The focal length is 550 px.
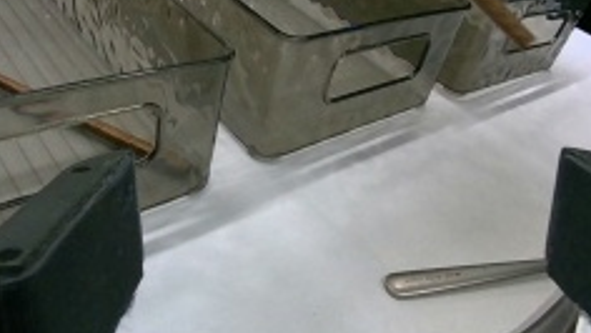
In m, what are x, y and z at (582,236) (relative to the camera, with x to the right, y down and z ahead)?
(0.047, 0.011, 0.088)

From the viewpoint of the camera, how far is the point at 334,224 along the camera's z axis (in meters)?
0.272

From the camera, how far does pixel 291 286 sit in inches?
9.33

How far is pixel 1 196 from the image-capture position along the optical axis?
23.7cm

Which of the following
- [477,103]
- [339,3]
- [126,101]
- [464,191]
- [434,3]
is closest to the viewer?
[126,101]

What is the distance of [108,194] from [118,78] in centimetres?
12.3

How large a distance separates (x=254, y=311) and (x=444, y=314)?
0.085m

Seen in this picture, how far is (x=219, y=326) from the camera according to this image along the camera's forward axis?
0.215m

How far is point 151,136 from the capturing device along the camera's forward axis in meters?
0.288

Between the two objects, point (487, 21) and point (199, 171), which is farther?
point (487, 21)

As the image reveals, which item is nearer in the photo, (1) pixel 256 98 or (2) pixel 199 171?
(2) pixel 199 171

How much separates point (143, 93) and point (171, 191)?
6.3 cm

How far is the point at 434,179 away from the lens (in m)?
0.317

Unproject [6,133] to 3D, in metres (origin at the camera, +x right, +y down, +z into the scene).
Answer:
(-0.095, -0.011, 0.178)

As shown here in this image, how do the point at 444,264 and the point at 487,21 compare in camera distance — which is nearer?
the point at 444,264

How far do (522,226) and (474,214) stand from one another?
27mm

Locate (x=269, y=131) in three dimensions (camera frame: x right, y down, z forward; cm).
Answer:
(-1.4, -1.9, 28.3)

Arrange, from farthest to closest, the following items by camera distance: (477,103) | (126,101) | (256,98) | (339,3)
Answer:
(339,3) → (477,103) → (256,98) → (126,101)

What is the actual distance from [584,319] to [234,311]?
15.3 centimetres

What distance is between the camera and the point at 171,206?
256mm

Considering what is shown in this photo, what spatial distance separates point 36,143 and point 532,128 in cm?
32.2

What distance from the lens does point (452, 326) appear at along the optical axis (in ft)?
0.784

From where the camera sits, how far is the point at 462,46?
375mm
